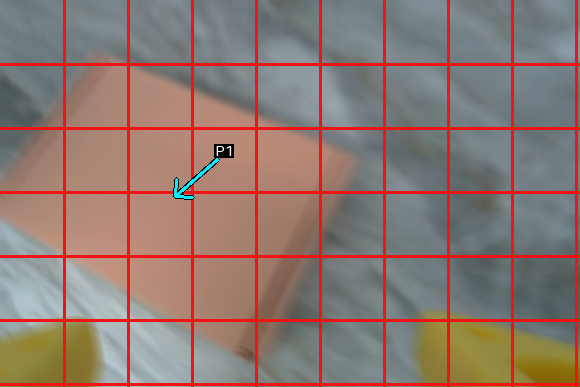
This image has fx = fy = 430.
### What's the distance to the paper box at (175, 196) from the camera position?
Measured from the camera, the paper box at (175, 196) is 200 mm away.

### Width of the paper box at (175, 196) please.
The paper box at (175, 196) is roughly 102 mm across.

